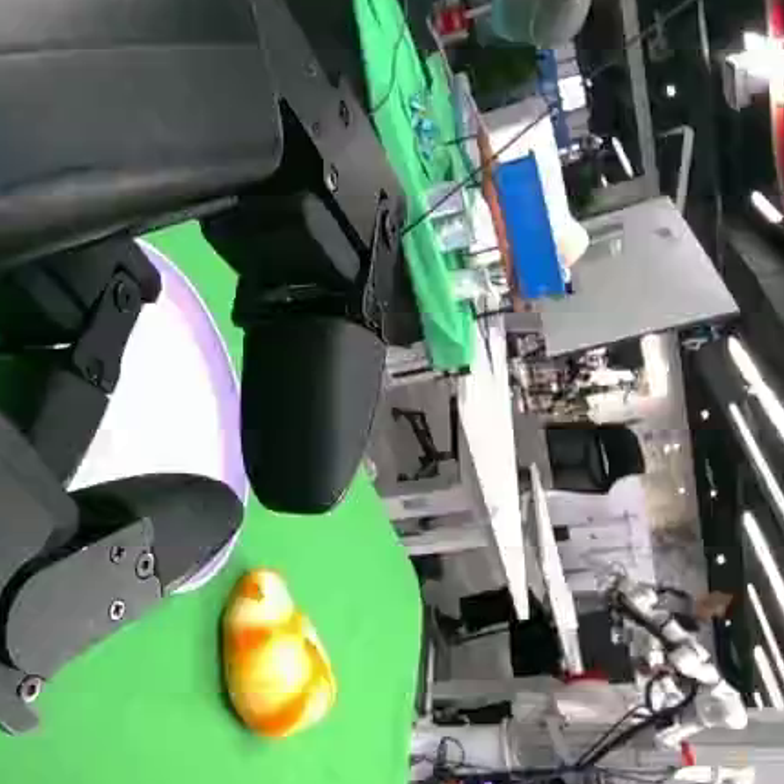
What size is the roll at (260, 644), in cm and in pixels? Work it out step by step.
True size ≈ 9.6 cm
Endpoints: (233, 589), (302, 728)
Size in pixels = √((302 − 233)² + (728 − 589)²) = 155 px
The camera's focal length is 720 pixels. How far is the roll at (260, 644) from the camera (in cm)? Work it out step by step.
Depth = focal length × true size / size in pixels = 720 × 9.6 / 155 = 44.6 cm
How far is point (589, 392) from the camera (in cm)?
449.4
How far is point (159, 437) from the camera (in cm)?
42.1
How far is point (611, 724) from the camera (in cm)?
247.3
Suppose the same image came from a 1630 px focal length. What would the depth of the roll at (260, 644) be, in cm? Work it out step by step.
Depth = focal length × true size / size in pixels = 1630 × 9.6 / 155 = 101.0 cm
